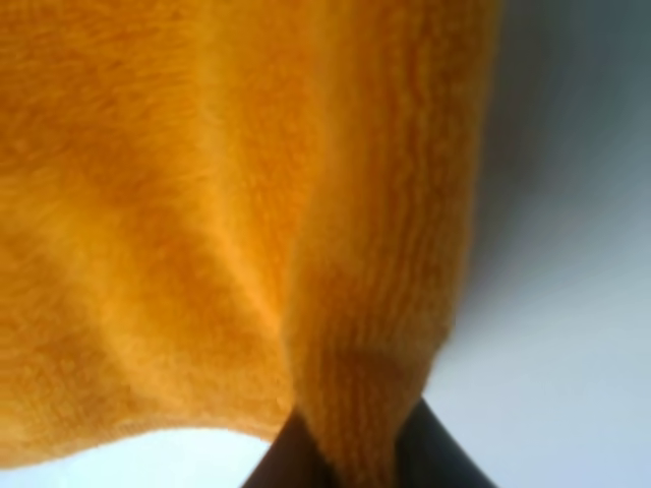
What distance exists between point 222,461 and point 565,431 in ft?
0.28

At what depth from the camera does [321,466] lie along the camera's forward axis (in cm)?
8.7

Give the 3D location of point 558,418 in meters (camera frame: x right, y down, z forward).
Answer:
(0.051, 0.038, 0.140)

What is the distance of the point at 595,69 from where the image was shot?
0.324ft

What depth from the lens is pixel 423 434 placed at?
0.09 metres

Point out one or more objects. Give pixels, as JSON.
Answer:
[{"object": "towel", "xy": [203, 203]}, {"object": "worktop", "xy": [570, 304]}]

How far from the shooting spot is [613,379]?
132mm

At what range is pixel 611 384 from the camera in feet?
0.43

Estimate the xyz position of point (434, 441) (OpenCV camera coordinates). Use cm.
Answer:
(1.5, 2.9, 9.2)

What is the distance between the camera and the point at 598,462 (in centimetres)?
14.6

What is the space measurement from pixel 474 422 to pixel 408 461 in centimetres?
6.2

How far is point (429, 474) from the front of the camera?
0.276 ft

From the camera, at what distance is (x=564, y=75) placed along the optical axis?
100 millimetres

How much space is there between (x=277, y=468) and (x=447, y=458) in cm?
2.4
